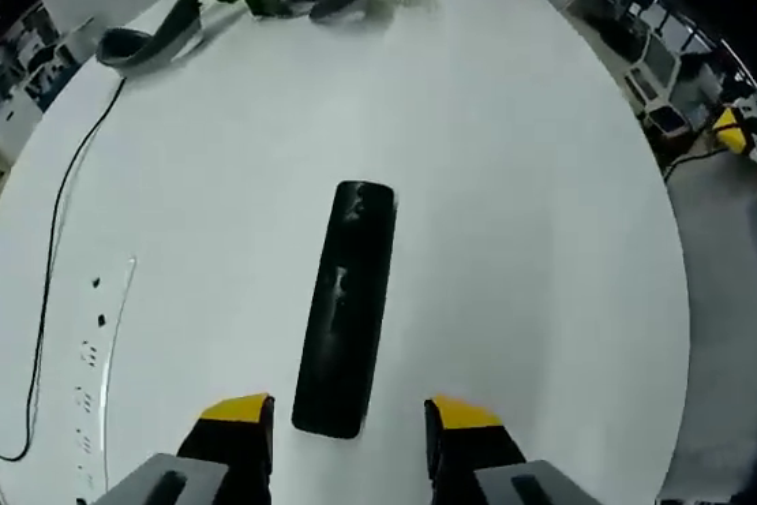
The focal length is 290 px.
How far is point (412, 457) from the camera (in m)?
0.137
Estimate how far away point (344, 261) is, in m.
0.163
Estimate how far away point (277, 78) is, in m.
0.238
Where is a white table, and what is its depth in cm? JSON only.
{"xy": [529, 178], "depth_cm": 19.9}
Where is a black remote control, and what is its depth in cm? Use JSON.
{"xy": [345, 307], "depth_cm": 15.5}
